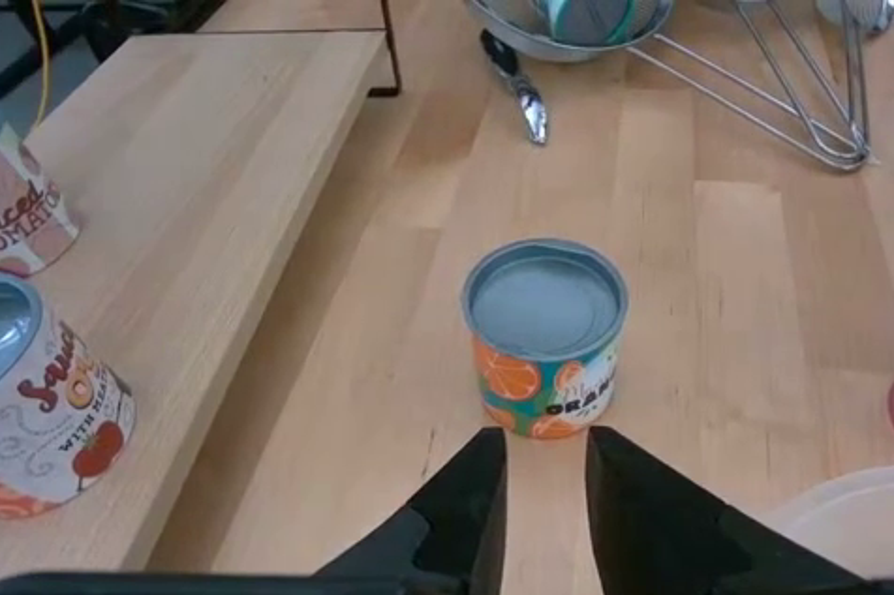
Question: Does the teal can at x=545, y=289 lie on the left-hand or right-hand side of the gripper?
Answer: right

Question: Distance from the jaw tips to the teal can at x=545, y=289 along the approach axis, in centimetres? Digits only.
Answer: 14.5

